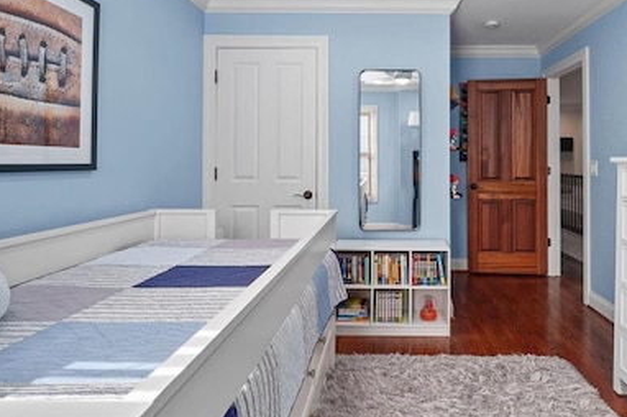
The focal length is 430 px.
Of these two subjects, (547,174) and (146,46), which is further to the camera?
(547,174)

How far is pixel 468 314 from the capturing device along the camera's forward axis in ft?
10.5

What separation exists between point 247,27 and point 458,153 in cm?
244

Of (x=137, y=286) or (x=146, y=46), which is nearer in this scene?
(x=137, y=286)

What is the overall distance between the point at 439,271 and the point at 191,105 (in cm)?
200

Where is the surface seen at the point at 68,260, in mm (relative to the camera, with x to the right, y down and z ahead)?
(-892, 175, 1854)

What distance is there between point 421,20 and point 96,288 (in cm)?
254

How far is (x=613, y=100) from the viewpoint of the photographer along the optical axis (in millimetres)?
2690

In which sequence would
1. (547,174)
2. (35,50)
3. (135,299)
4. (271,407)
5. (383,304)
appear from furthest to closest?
(547,174)
(383,304)
(35,50)
(135,299)
(271,407)

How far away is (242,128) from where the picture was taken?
3.24m

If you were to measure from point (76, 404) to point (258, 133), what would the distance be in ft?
9.31

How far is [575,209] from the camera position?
5136 millimetres

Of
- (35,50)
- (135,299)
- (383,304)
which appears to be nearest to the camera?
(135,299)

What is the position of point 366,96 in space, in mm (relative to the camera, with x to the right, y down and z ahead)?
(395, -816, 3021)

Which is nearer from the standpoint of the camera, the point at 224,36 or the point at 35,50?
the point at 35,50

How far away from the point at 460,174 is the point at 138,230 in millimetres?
3187

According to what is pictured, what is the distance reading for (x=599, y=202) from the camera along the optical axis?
3.01 metres

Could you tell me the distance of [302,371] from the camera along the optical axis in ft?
4.58

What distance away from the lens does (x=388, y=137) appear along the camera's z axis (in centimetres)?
304

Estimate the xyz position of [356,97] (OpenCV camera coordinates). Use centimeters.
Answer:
(33, -81, 307)

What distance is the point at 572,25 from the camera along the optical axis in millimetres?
3164

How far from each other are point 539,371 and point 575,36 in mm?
2753

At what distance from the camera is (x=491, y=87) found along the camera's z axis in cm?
398
